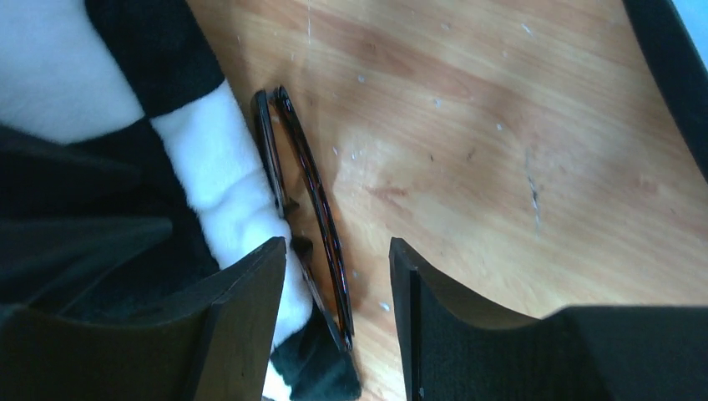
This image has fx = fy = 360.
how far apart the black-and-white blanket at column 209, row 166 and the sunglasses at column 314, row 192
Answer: Going straight from the black-and-white blanket at column 209, row 166 to the sunglasses at column 314, row 192 covers 2.3 inches.
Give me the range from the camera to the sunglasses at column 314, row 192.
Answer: The sunglasses at column 314, row 192 has a depth from the camera of 8.1 inches.
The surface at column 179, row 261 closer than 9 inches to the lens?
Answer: yep
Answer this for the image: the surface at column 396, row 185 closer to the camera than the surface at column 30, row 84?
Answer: nope
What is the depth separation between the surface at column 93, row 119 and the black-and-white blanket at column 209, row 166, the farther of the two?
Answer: The difference in camera distance, the black-and-white blanket at column 209, row 166 minus the surface at column 93, row 119, is 1.1 inches.
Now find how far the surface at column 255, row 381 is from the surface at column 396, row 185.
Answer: The direct distance between the surface at column 396, row 185 and the surface at column 255, row 381 works out to 4.6 inches.
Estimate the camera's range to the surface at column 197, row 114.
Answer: Looking through the camera, the surface at column 197, row 114 is about 6.7 inches away.
